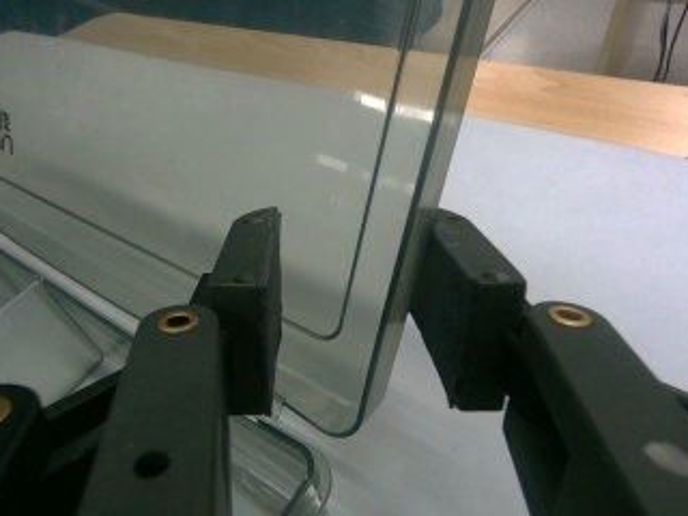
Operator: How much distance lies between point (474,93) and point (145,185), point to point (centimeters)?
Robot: approx. 21.6 centimeters
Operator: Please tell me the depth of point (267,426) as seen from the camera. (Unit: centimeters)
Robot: approx. 8.9 centimeters
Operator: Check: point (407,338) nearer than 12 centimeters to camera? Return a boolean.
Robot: false
